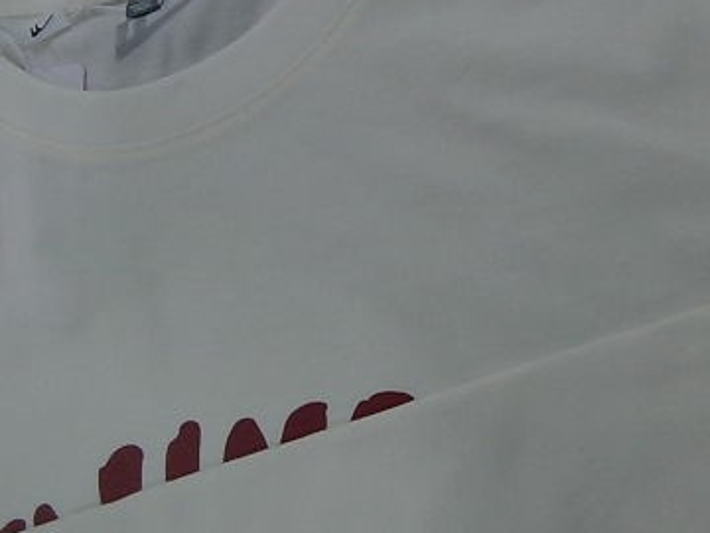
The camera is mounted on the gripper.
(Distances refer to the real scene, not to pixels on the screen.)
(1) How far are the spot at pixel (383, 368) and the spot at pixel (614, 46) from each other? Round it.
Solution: 12 cm
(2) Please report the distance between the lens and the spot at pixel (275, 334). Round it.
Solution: 29 cm
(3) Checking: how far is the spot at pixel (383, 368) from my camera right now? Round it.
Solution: 28 cm
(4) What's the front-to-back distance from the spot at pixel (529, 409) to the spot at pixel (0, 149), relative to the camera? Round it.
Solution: 7 cm
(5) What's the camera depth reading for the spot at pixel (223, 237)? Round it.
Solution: 30 cm
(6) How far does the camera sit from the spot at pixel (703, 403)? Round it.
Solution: 25 cm
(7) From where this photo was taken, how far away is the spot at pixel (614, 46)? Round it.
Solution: 26 cm
